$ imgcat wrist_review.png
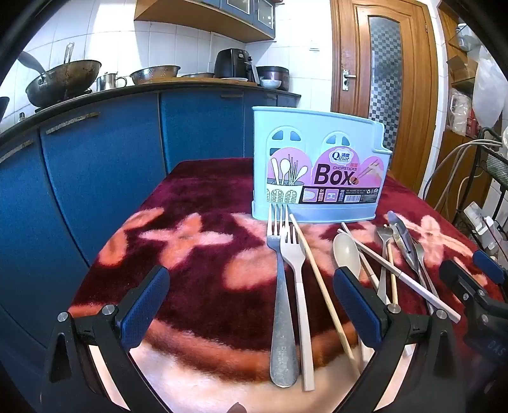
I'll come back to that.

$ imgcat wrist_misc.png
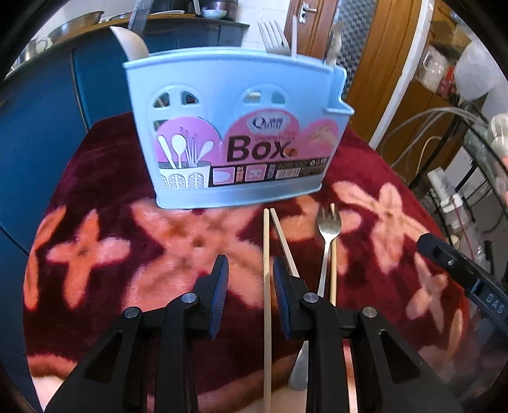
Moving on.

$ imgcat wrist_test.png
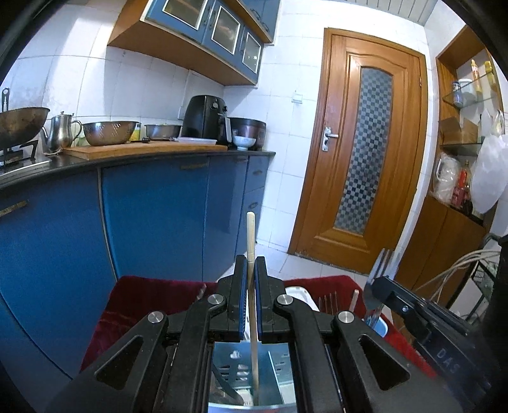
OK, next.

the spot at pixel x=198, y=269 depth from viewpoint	93.4 cm
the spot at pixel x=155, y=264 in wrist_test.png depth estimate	62.5 cm
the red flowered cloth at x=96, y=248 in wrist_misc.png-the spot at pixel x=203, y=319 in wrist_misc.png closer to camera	the spot at pixel x=203, y=319 in wrist_misc.png
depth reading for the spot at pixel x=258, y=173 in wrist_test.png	132.8 cm
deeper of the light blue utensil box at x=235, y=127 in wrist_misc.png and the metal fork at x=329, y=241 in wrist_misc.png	the metal fork
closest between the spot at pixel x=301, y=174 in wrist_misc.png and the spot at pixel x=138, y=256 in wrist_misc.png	the spot at pixel x=138, y=256 in wrist_misc.png
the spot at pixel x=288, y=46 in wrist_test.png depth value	114.7 cm
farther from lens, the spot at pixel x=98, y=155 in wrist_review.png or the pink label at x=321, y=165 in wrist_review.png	the spot at pixel x=98, y=155 in wrist_review.png
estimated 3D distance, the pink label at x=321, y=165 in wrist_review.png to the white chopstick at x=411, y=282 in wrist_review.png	16.3 cm
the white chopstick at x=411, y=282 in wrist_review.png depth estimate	13.0 cm
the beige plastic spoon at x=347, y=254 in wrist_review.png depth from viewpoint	17.5 cm
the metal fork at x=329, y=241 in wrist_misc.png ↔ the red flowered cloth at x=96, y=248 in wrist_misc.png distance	21.8 cm
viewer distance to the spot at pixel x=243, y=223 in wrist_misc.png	18.0 cm
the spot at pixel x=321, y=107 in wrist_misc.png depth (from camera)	13.4 cm
